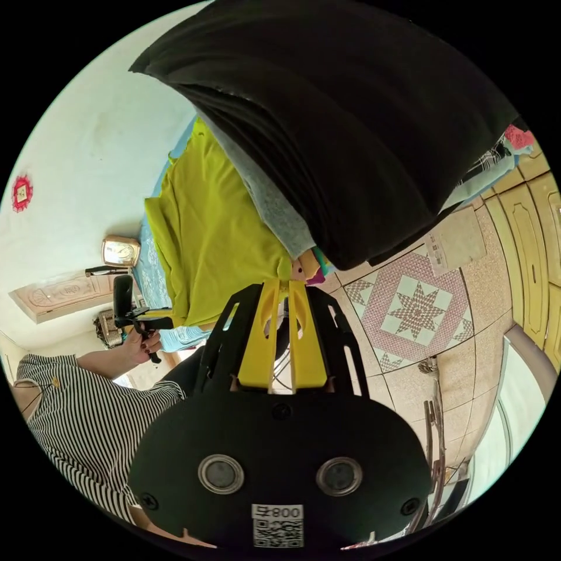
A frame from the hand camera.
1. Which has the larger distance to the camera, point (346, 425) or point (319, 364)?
point (319, 364)
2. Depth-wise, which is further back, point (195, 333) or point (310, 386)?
point (195, 333)
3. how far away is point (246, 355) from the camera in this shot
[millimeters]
68 millimeters
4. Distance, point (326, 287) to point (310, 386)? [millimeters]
792 millimeters
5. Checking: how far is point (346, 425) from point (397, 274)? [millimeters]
787 millimeters
